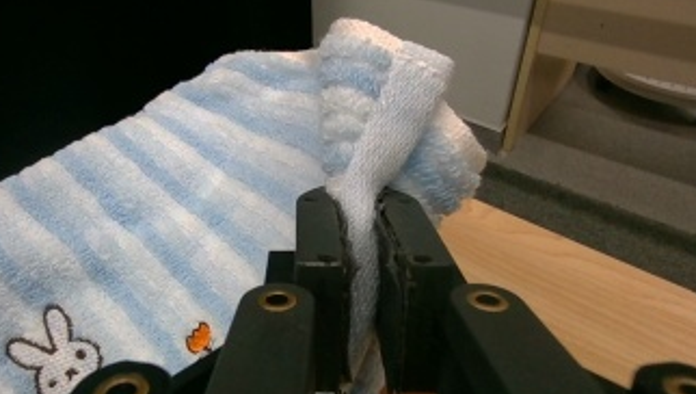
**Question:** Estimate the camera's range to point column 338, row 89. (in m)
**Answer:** 0.138 m.

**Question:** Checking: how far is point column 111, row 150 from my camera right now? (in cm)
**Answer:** 15.5 cm.

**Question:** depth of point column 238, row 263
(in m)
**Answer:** 0.132 m.

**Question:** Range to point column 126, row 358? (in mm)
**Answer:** 114 mm.

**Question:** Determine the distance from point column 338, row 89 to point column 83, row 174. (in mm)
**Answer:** 86 mm.

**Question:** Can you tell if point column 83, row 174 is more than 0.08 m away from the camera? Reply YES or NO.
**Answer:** YES.

